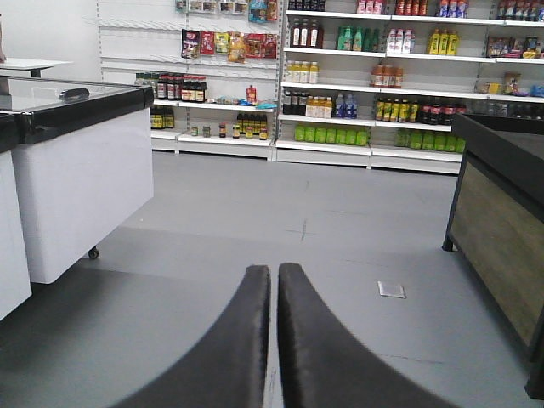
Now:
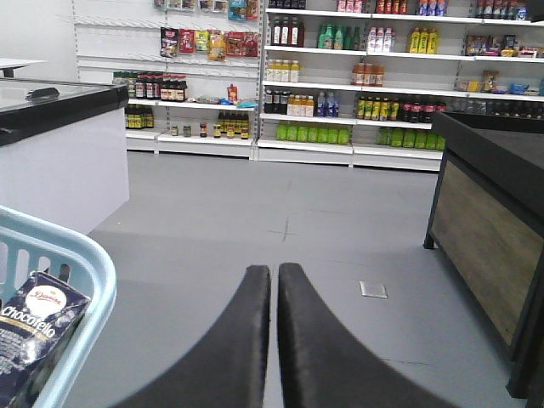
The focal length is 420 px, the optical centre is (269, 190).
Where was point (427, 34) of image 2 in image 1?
[447, 36]
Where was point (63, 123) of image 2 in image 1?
[93, 122]
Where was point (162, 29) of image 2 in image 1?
[183, 31]
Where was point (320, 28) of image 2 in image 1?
[339, 30]
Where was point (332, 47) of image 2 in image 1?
[351, 48]
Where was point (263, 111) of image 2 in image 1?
[281, 112]
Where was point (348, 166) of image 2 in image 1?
[366, 167]
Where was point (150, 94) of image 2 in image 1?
[171, 95]
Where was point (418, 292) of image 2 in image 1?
[436, 293]
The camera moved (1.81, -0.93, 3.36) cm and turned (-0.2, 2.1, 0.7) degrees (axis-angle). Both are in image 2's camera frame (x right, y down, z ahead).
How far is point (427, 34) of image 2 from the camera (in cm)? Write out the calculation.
In image 1: (447, 36)
Lens distortion: small
With the camera's turn undone = (447, 36) rotated by (0.2, -2.1, -0.7) degrees = (427, 35)
Shift in y = 35 − 34 = 1 px, too small to triangulate
Depth ≈ 361.1 cm
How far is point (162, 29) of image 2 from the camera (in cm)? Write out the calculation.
In image 1: (183, 31)
Lens distortion: small
With the camera's turn undone = (183, 31) rotated by (0.2, -2.1, -0.7) degrees = (165, 29)
Shift in x = 165 − 162 = 3 px, too small to triangulate
Depth ≈ 393.7 cm
